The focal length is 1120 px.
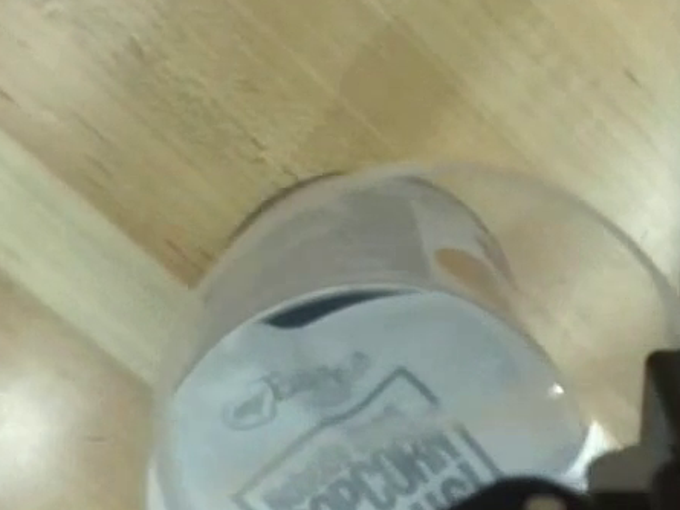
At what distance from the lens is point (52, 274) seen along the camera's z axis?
0.906ft

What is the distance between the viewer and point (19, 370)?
0.929 ft

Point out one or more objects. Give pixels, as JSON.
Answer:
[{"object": "clear plastic lid", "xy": [582, 232]}, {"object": "can", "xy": [390, 219]}]

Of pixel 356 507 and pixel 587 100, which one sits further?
pixel 587 100

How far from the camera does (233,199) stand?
0.270 meters

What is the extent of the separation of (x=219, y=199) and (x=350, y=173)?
0.031m

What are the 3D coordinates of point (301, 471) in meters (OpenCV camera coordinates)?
(-0.006, 0.036, 0.187)

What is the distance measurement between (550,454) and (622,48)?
117 millimetres

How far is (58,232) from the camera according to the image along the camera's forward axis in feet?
0.896

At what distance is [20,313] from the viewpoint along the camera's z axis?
0.279 metres

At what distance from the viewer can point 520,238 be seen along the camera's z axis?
270 mm

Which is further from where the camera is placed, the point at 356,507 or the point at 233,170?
the point at 233,170

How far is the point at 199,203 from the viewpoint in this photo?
0.270 m

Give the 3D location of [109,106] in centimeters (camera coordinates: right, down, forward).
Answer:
(-5.1, -3.3, 26.4)

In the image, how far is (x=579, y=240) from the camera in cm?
27.1

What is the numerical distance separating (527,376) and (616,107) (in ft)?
0.348

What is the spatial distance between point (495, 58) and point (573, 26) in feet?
0.064
